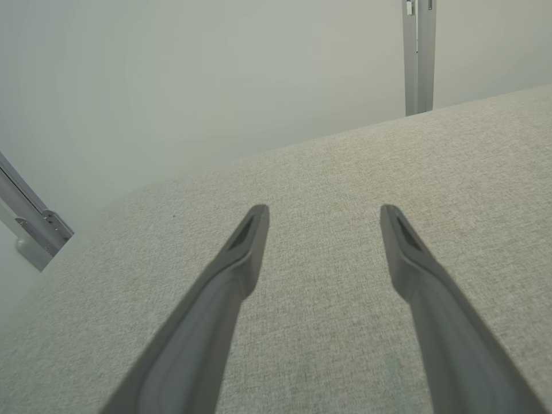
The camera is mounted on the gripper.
<question>Can you tell how far the spot at pixel (353, 30) is from the camera? Report lengths in metres.</question>
<answer>0.553 m</answer>
<question>how far apart the spot at pixel (353, 30) and the spot at pixel (498, 56)
Report lengths in metres.</question>
<answer>0.357 m</answer>
<question>distance camera the spot at pixel (498, 56)
Report lengths in metres.</question>
<answer>0.572 m</answer>
<question>Depth estimate for the spot at pixel (34, 93), please. Report lengths in metres.</question>
<answer>0.620 m</answer>
<question>What is the Euclidean distance between the spot at pixel (252, 375) and the spot at pixel (325, 100)? Report lengths in metres.</question>
<answer>0.598 m</answer>
<question>What's the z-distance of the spot at pixel (31, 143) from the camera? Report lengths in metres.</question>
<answer>0.682 m</answer>
<question>What's the distance from my viewpoint to the spot at pixel (387, 119)? Report lengths in metres.</question>
<answer>0.660 m</answer>
<question>What distance is the spot at pixel (325, 100) from the camera at? Report lengths in metres.</question>
<answer>0.634 m</answer>
